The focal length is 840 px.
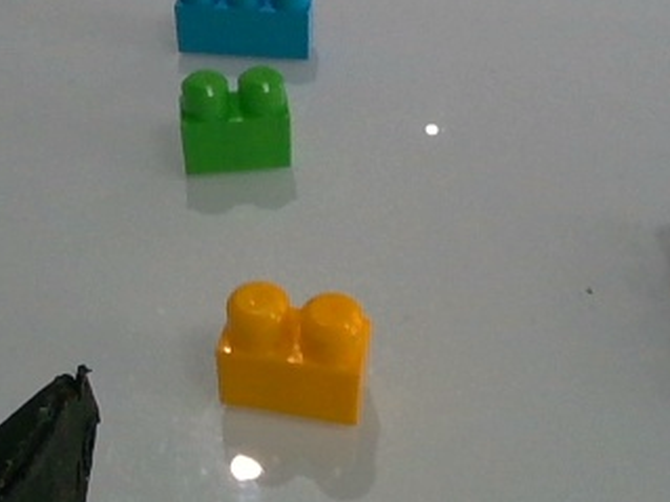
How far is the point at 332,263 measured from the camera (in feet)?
1.49

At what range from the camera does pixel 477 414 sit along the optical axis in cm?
38.8

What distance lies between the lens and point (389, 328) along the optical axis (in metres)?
0.42

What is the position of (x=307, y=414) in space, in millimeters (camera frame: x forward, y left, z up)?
(381, 12, -72)

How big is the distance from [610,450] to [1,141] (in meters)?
0.40

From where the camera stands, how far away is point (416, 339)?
0.42 meters

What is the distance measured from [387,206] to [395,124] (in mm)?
83

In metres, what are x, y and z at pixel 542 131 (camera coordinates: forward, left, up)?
(0.549, -0.137, 0.079)

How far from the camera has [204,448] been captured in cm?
37.1

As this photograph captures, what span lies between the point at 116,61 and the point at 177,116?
0.281ft

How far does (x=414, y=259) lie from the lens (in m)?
0.46

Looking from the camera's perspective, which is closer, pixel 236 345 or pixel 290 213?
pixel 236 345

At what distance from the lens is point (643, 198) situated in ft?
1.65

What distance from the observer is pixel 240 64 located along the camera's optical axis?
0.59 metres

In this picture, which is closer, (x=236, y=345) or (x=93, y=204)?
(x=236, y=345)

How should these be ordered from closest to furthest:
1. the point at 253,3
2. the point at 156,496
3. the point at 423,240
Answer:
the point at 156,496, the point at 423,240, the point at 253,3

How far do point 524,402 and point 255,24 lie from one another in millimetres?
329

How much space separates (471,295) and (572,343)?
0.06 m

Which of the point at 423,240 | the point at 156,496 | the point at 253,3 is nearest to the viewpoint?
the point at 156,496

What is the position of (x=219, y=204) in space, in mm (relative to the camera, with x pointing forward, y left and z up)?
(486, 67, 27)

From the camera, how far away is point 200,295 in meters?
0.44

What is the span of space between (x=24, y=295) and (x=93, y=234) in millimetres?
53
